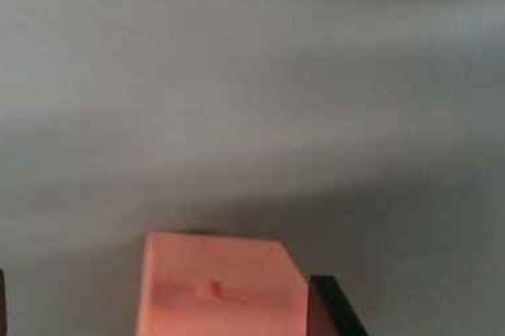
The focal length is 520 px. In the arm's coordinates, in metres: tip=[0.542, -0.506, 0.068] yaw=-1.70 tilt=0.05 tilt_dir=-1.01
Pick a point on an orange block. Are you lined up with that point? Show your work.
Orange block: at (222, 312)
Going straight down, the gripper lands at: (158, 280)
Error right in the picture ≈ 0.022 m
Error up in the picture ≈ -0.009 m
Picture right, in the arm's axes = (cos(yaw), sin(yaw)) = (cos(-1.70), sin(-1.70)) = (-0.129, -0.992)
Picture up, in the arm's axes = (-sin(yaw), cos(yaw)) = (0.992, -0.129)
Move = error right × picture right + error up × picture up = 0.022 × (-0.129, -0.992) + (-0.009) × (0.992, -0.129) = (-0.012, -0.021) m
Target = tip + move = (0.542, -0.506) + (-0.012, -0.021) = (0.530, -0.527) m
Length of the move = √((-0.012)² + (-0.021)²) = 0.024 m
Lined up (within 0.02 m)? 0.024 ≥ 0.02, so no
